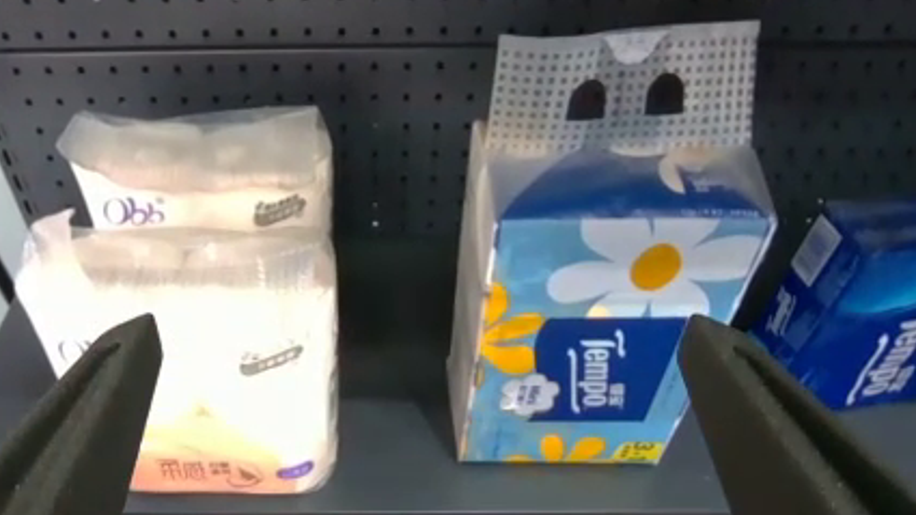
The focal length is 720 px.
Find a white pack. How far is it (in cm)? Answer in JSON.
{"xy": [231, 287], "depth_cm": 36.9}
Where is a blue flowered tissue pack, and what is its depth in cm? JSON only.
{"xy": [619, 220], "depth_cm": 33.7}
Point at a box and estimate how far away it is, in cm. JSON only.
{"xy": [912, 266], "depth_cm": 40.6}
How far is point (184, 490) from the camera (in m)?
0.456
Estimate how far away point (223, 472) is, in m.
0.445
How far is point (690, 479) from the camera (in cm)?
47.3
